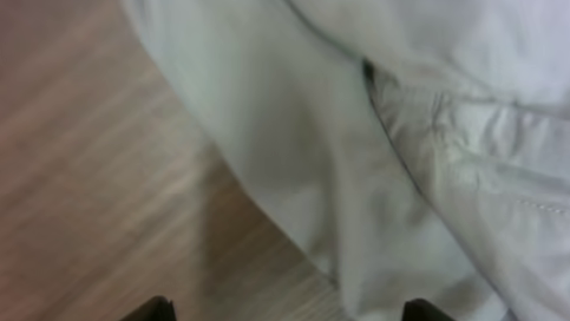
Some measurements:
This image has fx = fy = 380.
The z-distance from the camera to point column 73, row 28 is 14.3 centimetres.
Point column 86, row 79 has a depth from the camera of 14.6 centimetres.
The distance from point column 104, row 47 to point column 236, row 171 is 6.8 centimetres.
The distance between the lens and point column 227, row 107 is 15.1 centimetres.
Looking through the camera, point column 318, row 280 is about 16.5 centimetres away.
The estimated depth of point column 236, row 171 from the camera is 15.5 centimetres.
